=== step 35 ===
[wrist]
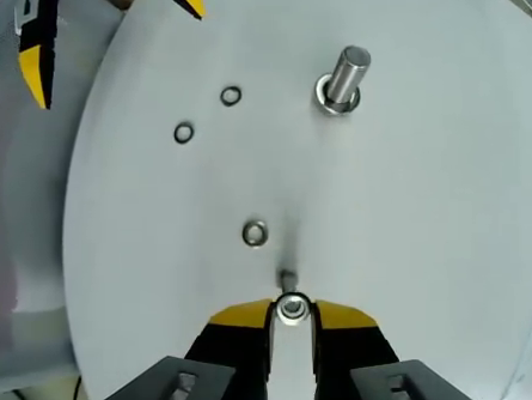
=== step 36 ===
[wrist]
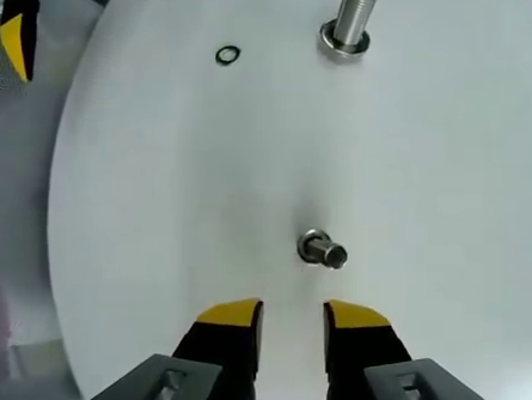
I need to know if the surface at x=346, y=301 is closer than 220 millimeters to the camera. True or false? True.
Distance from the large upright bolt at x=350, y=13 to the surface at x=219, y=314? Roughly 169 millimeters.
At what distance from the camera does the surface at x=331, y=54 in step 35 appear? Roughly 194 millimeters.
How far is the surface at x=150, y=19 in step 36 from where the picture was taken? Roughly 173 millimeters.
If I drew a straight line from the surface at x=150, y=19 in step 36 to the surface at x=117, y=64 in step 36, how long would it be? Roughly 53 millimeters.
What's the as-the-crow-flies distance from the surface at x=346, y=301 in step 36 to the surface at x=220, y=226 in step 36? Roughly 87 millimeters.
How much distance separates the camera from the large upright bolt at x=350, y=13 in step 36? Roughly 115 millimeters.
